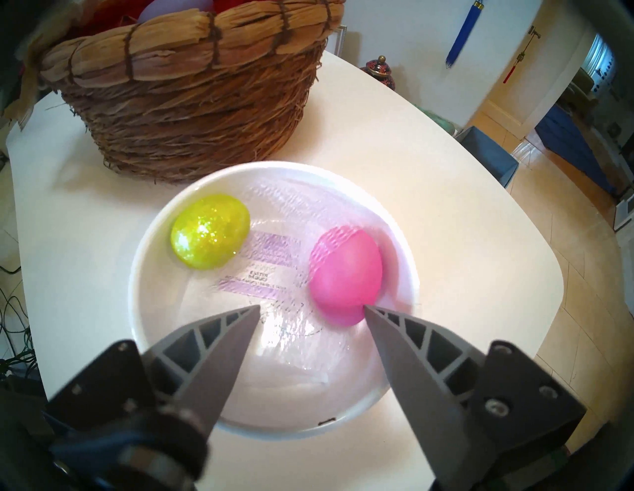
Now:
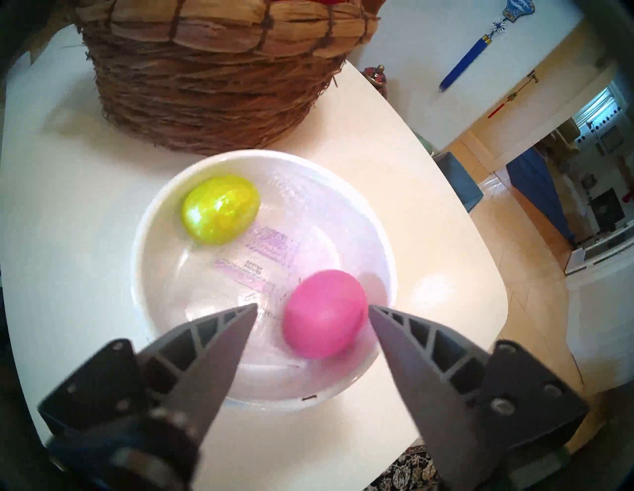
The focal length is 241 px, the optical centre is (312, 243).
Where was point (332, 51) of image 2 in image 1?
[298, 45]
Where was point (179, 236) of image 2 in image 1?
[176, 265]
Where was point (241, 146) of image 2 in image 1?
[236, 165]
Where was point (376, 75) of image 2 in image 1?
[378, 67]
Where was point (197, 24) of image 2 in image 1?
[147, 56]
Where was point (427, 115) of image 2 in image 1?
[440, 94]
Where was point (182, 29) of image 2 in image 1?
[136, 65]
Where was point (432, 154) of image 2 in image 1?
[455, 132]
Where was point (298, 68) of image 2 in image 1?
[267, 72]
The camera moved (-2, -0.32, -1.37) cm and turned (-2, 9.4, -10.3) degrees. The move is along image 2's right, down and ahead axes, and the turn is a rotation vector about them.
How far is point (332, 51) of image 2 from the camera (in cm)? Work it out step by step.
In image 1: (298, 45)
Lens distortion: too large to triangulate
Estimated depth ≈ 13.5 cm
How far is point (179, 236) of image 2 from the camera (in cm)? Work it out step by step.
In image 1: (176, 265)
Lens distortion: small
With the camera's turn undone = (176, 265) rotated by (2, -9.4, 10.3) degrees = (117, 227)
Parallax in x = 117 - 179 = -62 px
Pixels from centre = 117 - 312 = -195 px
Depth = (focal length · move right - pixels from centre · move ahead) / parallax = (241 · (-2) - (-195) · (-1.37)) / (-62) = (-482 - 267.15) / (-62) = -749.15 / (-62) = 12.1 cm
